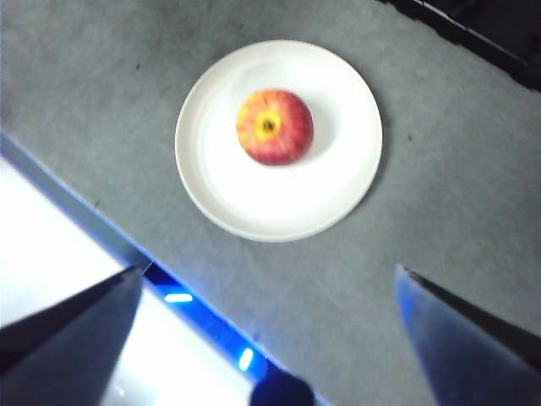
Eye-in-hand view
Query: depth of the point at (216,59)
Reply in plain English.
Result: Measured from the camera, the point at (216,59) is 411mm away.
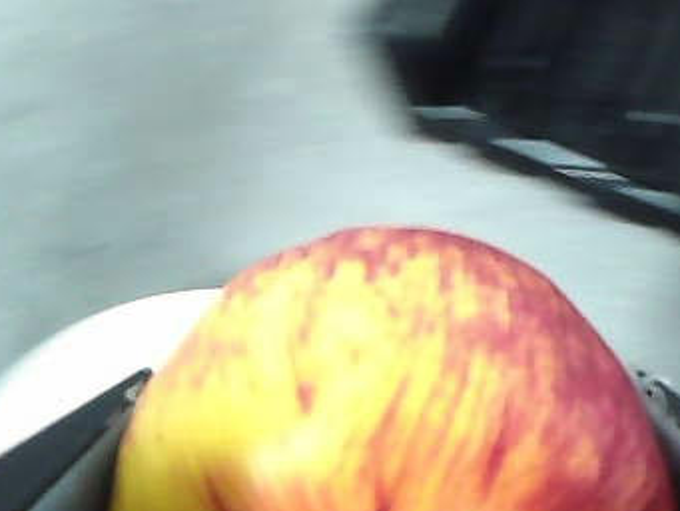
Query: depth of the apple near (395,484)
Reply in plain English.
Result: Measured from the camera, the apple near (395,484) is 90mm away.
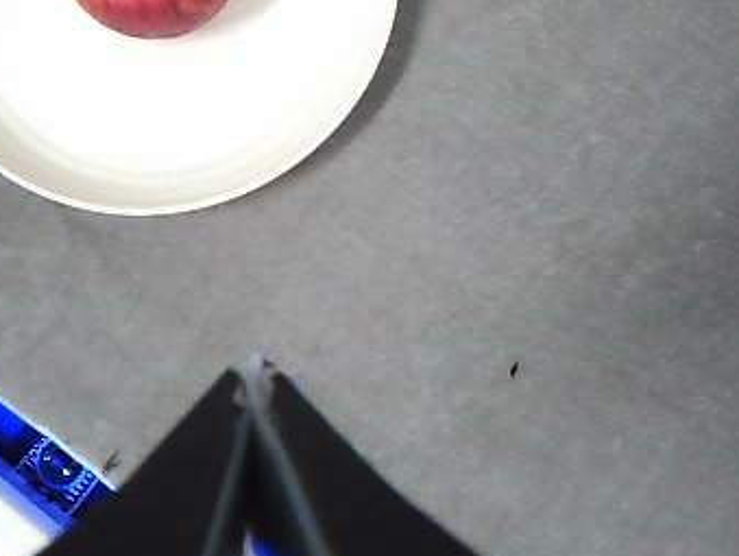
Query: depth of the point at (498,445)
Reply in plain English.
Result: Measured from the camera, the point at (498,445) is 395mm away.
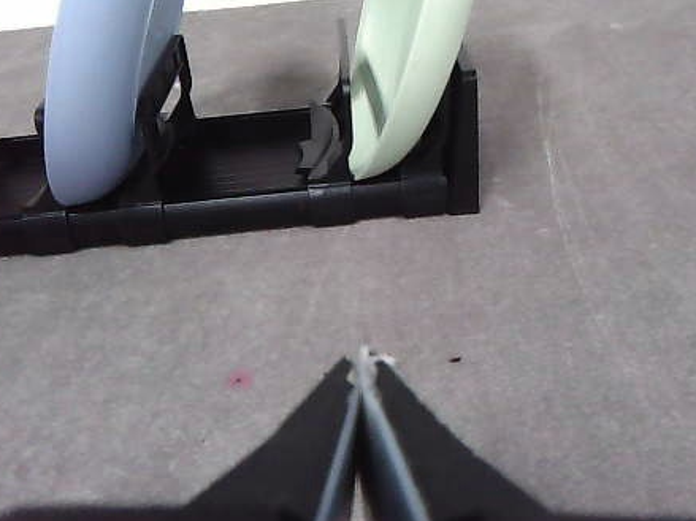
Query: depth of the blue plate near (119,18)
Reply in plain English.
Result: Measured from the camera, the blue plate near (119,18) is 300mm away.
